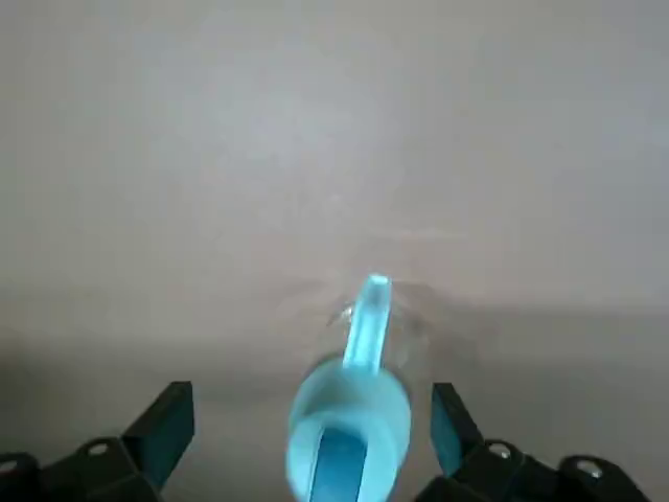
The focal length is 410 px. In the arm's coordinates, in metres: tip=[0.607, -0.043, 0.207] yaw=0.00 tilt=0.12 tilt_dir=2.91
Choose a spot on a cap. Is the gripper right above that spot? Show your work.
Cap: pixel (345, 429)
Spot straight below the gripper: (357, 290)
Gap right in the picture: about 0.009 m, after correcting for the viewing angle (in raw pixels, the point is left of the landing spot)
Gap up in the picture: about -0.029 m
Picture right, in the arm's axes = (cos(yaw), sin(yaw)) = (cos(0.00), sin(0.00)) = (1.000, 0.000)
Picture up, in the arm's axes = (-sin(yaw), cos(yaw)) = (0.000, 1.000)
Move = gap right * picture right + gap up * picture up = 0.009 * (1.000, 0.000) + (-0.029) * (0.000, 1.000) = (0.009, -0.029) m
Target = tip + move = (0.607, -0.043) + (0.009, -0.029) = (0.616, -0.072) m
Length of the move = sqrt(0.009^2 + (-0.029)^2) = 0.030 m
Lined up (within 0.02 m)? 0.030 >= 0.02, so no
